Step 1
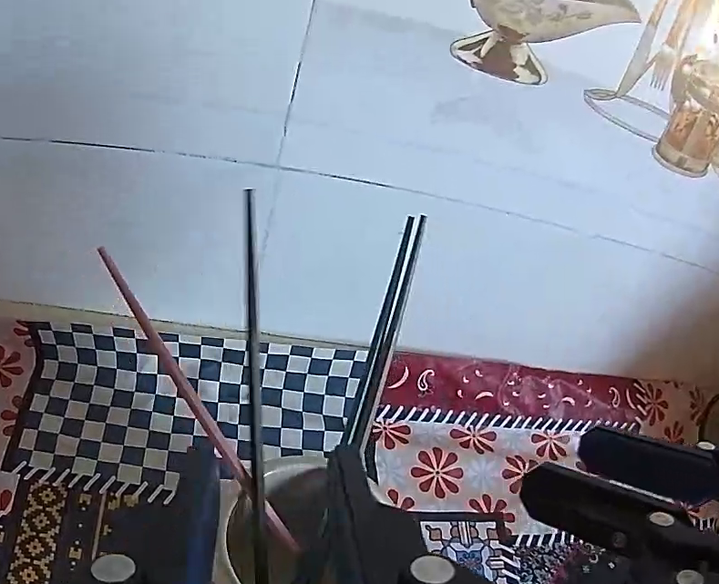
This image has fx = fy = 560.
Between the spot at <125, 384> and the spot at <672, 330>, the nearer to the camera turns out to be the spot at <125, 384>.
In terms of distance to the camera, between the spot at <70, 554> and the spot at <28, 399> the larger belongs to the spot at <28, 399>.
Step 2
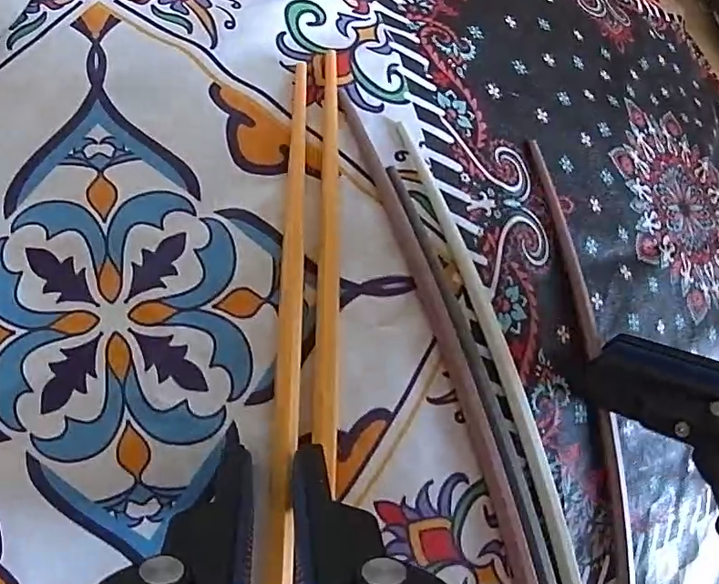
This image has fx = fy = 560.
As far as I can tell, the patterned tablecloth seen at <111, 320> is 0.120 meters from the camera.
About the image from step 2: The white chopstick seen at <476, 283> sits 0.161 meters from the camera.
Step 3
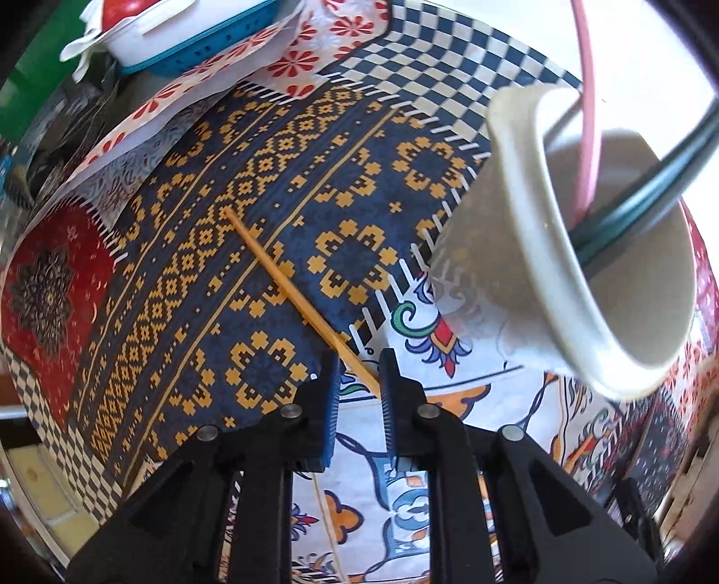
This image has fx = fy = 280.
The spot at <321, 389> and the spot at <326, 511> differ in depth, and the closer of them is the spot at <321, 389>.
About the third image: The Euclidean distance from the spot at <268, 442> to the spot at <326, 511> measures 0.102 meters.
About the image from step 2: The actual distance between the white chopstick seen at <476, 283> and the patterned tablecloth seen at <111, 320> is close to 0.100 meters.
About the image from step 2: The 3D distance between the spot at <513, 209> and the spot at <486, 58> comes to 0.063 meters.
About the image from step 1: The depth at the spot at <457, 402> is 0.414 meters.
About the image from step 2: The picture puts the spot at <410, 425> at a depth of 0.144 meters.
